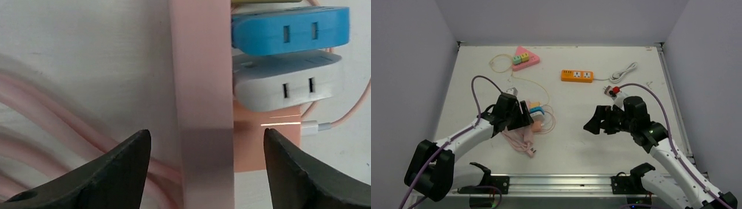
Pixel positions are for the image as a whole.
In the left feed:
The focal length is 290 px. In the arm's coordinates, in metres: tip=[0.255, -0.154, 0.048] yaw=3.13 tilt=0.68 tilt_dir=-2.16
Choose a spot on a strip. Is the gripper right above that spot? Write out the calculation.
Strip: at (200, 53)
Spot straight below the gripper: (208, 132)
Offset right in the picture ≈ -0.005 m
Offset up in the picture ≈ 0.043 m
Picture right, in the arm's axes = (cos(yaw), sin(yaw)) = (cos(3.13), sin(3.13)) = (-1.000, 0.012)
Picture up, in the arm's axes = (-sin(yaw), cos(yaw)) = (-0.012, -1.000)
Move = offset right × picture right + offset up × picture up = -0.005 × (-1.000, 0.012) + 0.043 × (-0.012, -1.000) = (0.004, -0.043) m
Goal = tip + move = (0.255, -0.154) + (0.004, -0.043) = (0.259, -0.197) m
Distance to move = √(0.004² + (-0.043)²) = 0.043 m
Lined up (within 0.02 m)? 0.043 ≥ 0.02, so no
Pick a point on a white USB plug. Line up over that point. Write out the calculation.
White USB plug: at (311, 126)
Spot straight below the gripper: (208, 132)
Offset right in the picture ≈ 0.068 m
Offset up in the picture ≈ -0.008 m (measured in the arm's xy plane; from this camera angle, the point appears above the landing spot)
Picture right, in the arm's axes = (cos(yaw), sin(yaw)) = (cos(3.13), sin(3.13)) = (-1.000, 0.012)
Picture up, in the arm's axes = (-sin(yaw), cos(yaw)) = (-0.012, -1.000)
Move = offset right × picture right + offset up × picture up = 0.068 × (-1.000, 0.012) + (-0.008) × (-0.012, -1.000) = (-0.068, 0.009) m
Goal = tip + move = (0.255, -0.154) + (-0.068, 0.009) = (0.187, -0.145) m
Distance to move = √((-0.068)² + 0.009²) = 0.069 m
Lined up to begin with (within 0.02 m)? 0.069 ≥ 0.02, so no
